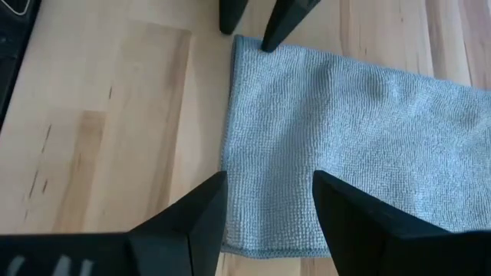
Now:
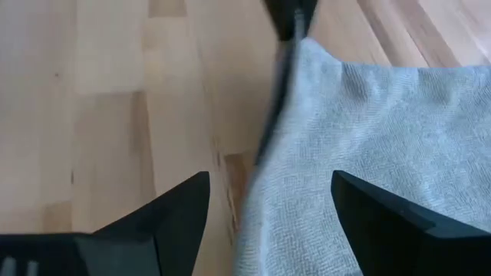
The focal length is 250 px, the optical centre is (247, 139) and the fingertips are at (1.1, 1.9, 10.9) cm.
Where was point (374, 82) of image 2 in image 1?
[395, 85]
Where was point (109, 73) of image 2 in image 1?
[162, 5]
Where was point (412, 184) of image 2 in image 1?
[407, 191]
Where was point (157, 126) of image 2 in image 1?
[193, 69]
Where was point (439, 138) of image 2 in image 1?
[450, 158]
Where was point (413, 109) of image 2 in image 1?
[437, 123]
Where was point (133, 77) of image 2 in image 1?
[183, 16]
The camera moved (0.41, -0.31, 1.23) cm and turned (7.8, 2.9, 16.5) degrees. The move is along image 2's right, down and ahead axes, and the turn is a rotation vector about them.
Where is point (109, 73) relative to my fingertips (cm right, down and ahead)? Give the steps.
Match in image 1: (162, 5)
Lens distortion: small
With the camera's turn undone = (162, 5) rotated by (-7.8, -2.9, -16.5) degrees = (124, 73)
Shift in x = 124 - 109 = 15 px
Pixels from centre = 124 - 247 = -123 px
Depth = (focal length * move right - pixels from centre * move ahead) / shift = (250 * 0.41 - (-123) * 1.23) / 15 = (102.5 - (-151.29)) / 15 = 253.79 / 15 = 16.9 cm
Right of the camera = (x - centre x) * depth / focal length = (109 - 247) * 16.9 / 250 = -9.3 cm
Down from the camera = (y - centre y) * depth / focal length = (73 - 139) * 16.9 / 250 = -4.5 cm
From the fingertips = (right, down, depth) - fingertips = (-9.3, -4.5, 16.9) - (1.1, 1.9, 10.9) = (-10.4, -6.4, 6.0) cm
Between the fingers? no
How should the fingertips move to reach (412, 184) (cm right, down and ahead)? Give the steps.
Match in image 1: (407, 191)
Lens distortion: small
With the camera's turn undone = (407, 191) rotated by (-7.8, -2.9, -16.5) degrees = (406, 179)
Shift in x = 406 - 412 = -6 px, too small to triangulate
Depth: about 18.5 cm
Right of the camera: about 12.4 cm
Down from the camera: about 3.4 cm
From the fingertips = (right, down, depth) - fingertips = (12.4, 3.4, 18.5) - (1.1, 1.9, 10.9) = (11.3, 1.5, 7.6) cm
Between the fingers? no
